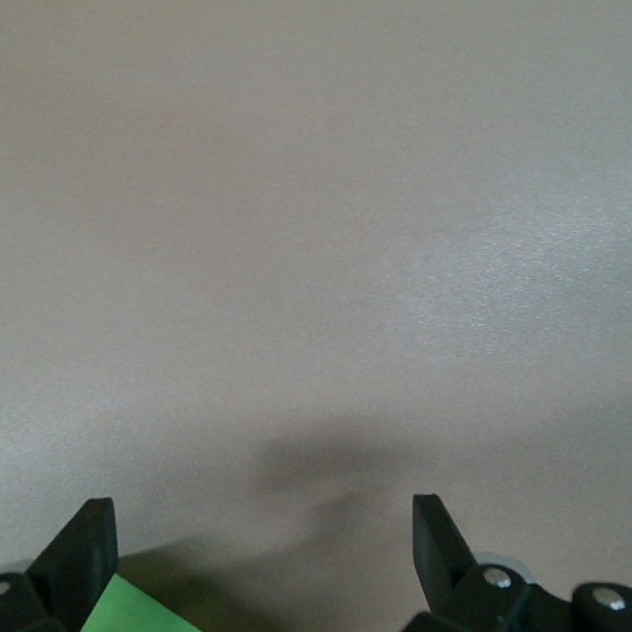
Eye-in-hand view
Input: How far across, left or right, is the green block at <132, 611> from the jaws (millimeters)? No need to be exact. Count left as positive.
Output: +56
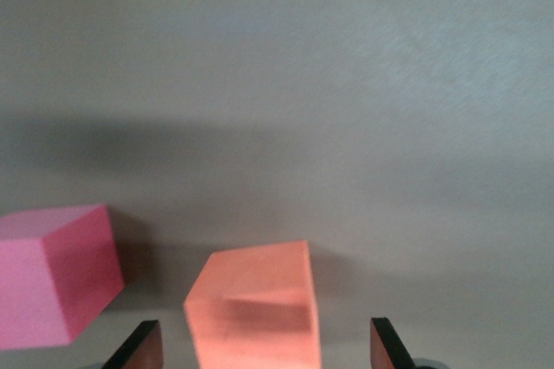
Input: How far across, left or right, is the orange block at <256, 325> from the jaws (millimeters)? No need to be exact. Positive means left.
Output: +5
